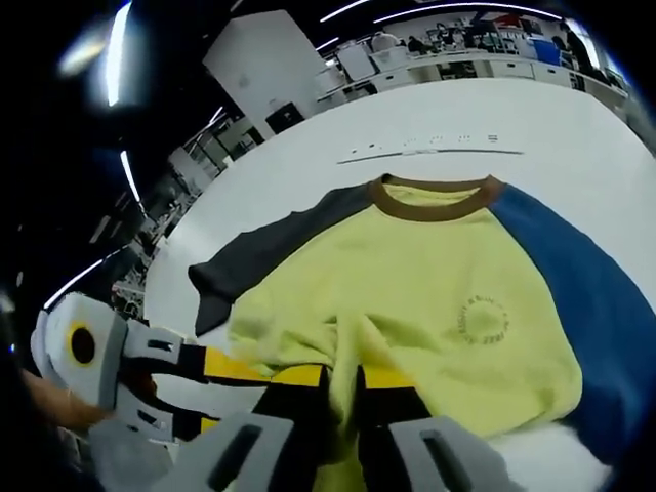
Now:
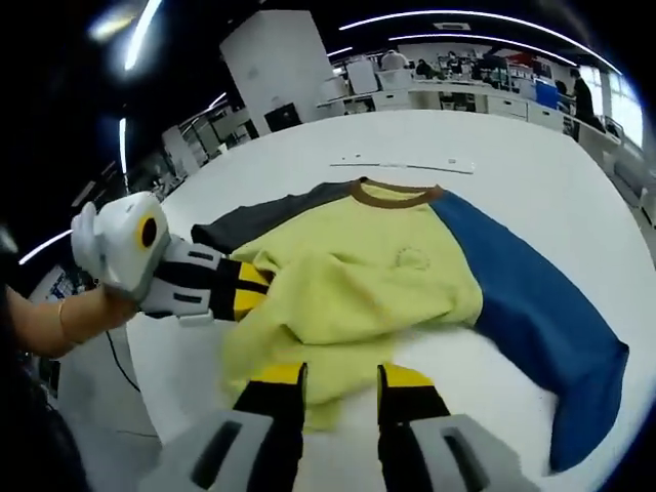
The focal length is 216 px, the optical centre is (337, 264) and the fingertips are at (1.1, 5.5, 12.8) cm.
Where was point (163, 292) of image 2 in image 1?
[128, 405]
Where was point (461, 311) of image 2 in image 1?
[556, 412]
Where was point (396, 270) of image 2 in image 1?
[462, 344]
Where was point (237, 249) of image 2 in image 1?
[239, 298]
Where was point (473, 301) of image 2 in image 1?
[571, 397]
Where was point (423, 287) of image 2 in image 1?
[504, 380]
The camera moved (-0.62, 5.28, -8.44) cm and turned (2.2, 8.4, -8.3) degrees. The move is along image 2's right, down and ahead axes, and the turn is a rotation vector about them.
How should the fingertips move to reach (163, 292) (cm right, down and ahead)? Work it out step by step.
In image 1: (128, 405)
Lens distortion: too large to triangulate
Depth ≈ 13.7 cm
Right of the camera ≈ -14.6 cm
Down from the camera ≈ 2.4 cm
From the fingertips = (right, down, depth) - fingertips = (-14.6, 2.4, 13.7) - (1.1, 5.5, 12.8) = (-15.7, -3.1, 0.9) cm
Between the fingers? no
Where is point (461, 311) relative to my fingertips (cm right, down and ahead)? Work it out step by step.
In image 1: (556, 412)
Lens distortion: too large to triangulate
Depth ≈ 14.4 cm
Right of the camera ≈ 9.5 cm
Down from the camera ≈ 3.6 cm
From the fingertips = (right, down, depth) - fingertips = (9.5, 3.6, 14.4) - (1.1, 5.5, 12.8) = (8.4, -1.9, 1.6) cm
Between the fingers? no
